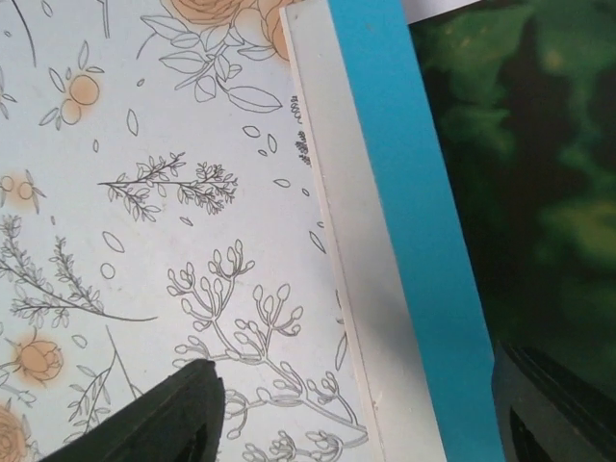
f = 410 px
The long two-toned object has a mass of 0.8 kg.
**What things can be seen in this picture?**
There is a long blue and white bar-like object, a pale surface with a plant print, a dark green blurry area, and two dark gripper fingers at the bottom.

**I'd like the distance from the camera to the surface at [303, 131].**
I'd estimate 0.143 m.

**Which one's nearer, the surface at [2, 257] or the teal bar @ [400, 192]?**
Should be the teal bar @ [400, 192].

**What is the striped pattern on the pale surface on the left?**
The pale surface isn't striped; it is printed with line drawings of plants and some orange flowers.

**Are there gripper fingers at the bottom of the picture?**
Yes, two dark ones.

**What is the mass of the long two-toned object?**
Its mass is 0.8 kg.

